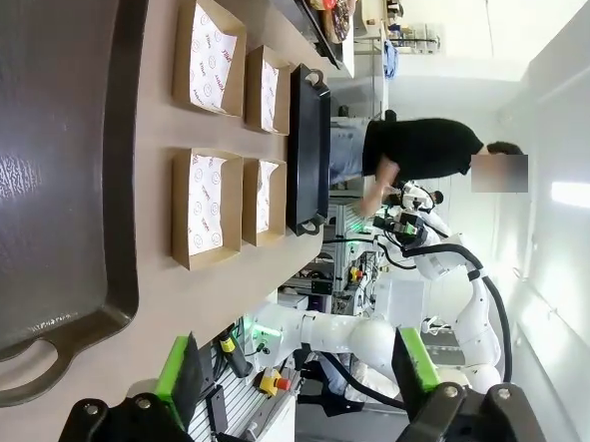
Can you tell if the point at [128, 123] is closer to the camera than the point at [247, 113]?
Yes
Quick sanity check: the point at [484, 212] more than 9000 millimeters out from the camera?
No
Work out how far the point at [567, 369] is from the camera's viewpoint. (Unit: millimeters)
2120
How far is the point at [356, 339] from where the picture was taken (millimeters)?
928
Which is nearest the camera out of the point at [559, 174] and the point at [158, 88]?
point at [158, 88]
